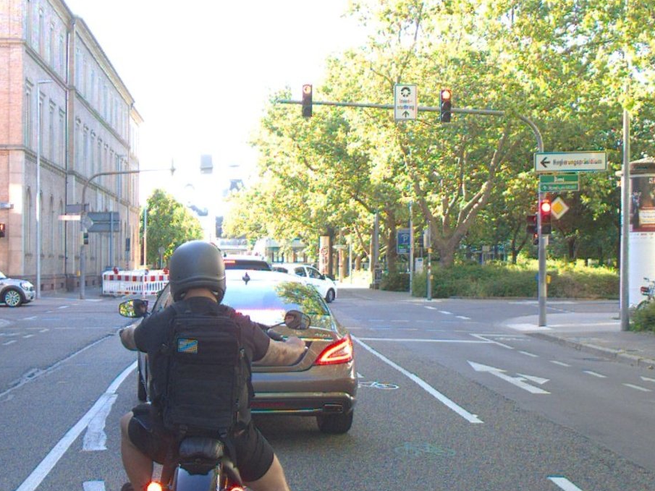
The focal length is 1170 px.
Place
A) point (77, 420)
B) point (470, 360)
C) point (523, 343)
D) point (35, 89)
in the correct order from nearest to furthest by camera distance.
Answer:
point (77, 420), point (470, 360), point (523, 343), point (35, 89)

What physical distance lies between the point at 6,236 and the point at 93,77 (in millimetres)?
23586

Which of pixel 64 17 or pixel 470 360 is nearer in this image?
pixel 470 360

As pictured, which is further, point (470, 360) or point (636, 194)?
point (636, 194)

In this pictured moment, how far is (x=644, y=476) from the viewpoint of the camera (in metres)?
8.86

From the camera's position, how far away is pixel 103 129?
74.2 m

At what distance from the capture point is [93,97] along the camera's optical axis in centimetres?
6911

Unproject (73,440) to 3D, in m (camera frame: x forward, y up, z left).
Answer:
(10.05, -1.62, 2.21)

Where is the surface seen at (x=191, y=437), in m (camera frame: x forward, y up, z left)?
(4.87, -0.77, 0.57)

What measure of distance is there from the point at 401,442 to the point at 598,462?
174 centimetres

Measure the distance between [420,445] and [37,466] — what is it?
10.5ft

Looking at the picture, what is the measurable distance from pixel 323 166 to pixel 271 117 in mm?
4761

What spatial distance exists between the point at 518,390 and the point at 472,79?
1446 inches

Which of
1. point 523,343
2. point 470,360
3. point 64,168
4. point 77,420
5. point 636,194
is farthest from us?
point 64,168

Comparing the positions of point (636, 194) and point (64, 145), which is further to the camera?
point (64, 145)

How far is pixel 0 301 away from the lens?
39.3 meters

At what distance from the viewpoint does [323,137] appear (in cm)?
7558

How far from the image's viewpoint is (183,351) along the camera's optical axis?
15.8ft

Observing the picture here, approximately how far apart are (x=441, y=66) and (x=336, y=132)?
13.9m

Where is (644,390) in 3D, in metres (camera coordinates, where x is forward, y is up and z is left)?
(15.36, -1.79, -4.09)

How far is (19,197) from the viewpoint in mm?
47481

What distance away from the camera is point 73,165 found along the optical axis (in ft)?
197

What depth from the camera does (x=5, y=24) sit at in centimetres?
4764
